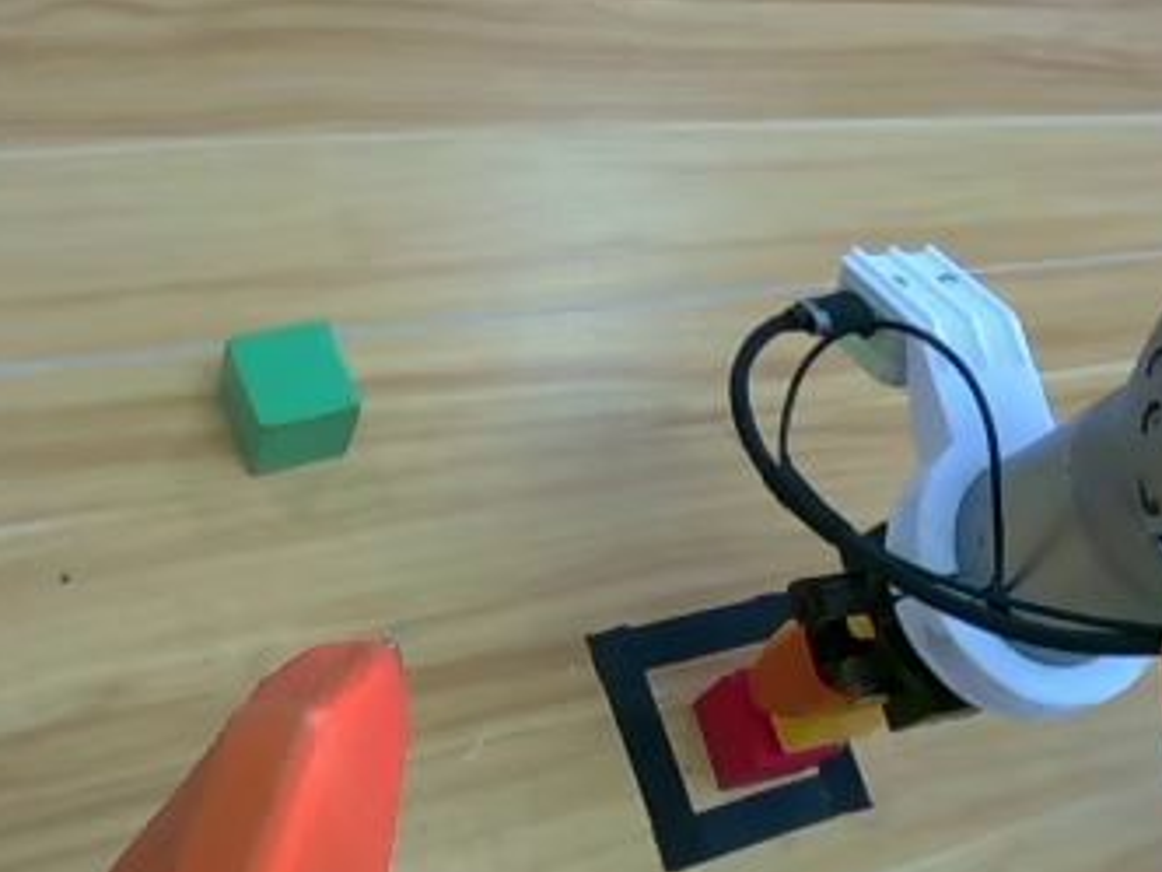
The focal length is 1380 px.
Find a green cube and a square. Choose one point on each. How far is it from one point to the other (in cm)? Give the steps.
Green cube: pixel (292, 397), depth ≈ 51.7 cm
Square: pixel (659, 786), depth ≈ 55.9 cm
Gap across the image ≈ 20.4 cm
Depth gap = 55.9 − 51.7 = 4.2 cm
Total distance = √(gap across the image² + depth gap²) = √(20.4² + 4.2²) = 20.8 cm
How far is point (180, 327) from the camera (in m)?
0.55
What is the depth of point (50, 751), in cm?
47.7
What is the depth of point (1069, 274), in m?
0.77
